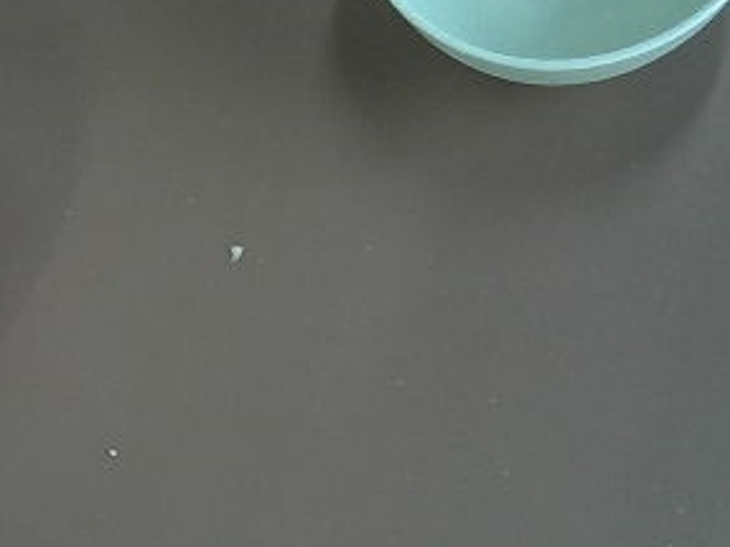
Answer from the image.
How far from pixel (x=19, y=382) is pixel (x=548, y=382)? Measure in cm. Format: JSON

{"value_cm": 18.8}

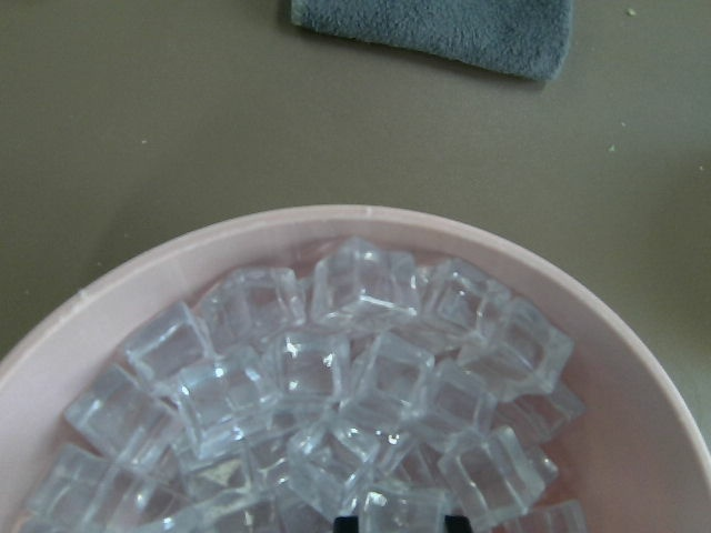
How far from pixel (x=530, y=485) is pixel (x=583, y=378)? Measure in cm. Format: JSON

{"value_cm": 4.0}

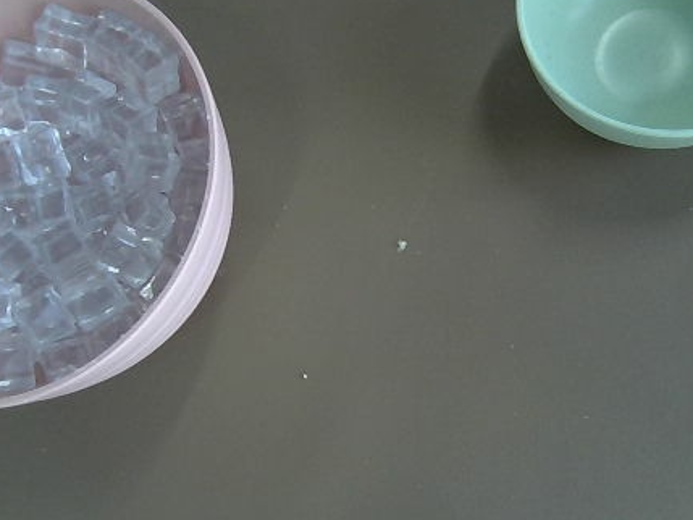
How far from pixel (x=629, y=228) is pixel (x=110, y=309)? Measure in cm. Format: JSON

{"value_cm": 24.7}

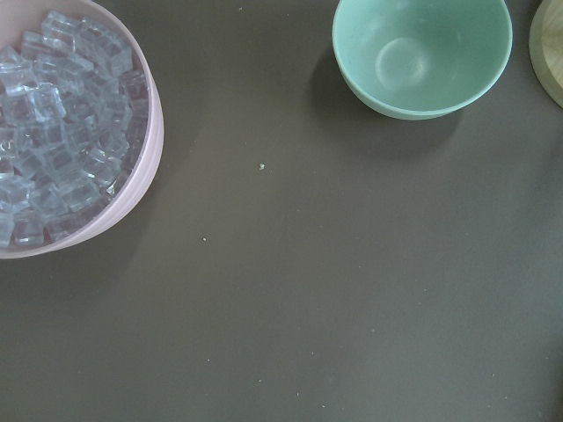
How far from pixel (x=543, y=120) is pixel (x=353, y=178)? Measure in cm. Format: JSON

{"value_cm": 17.1}

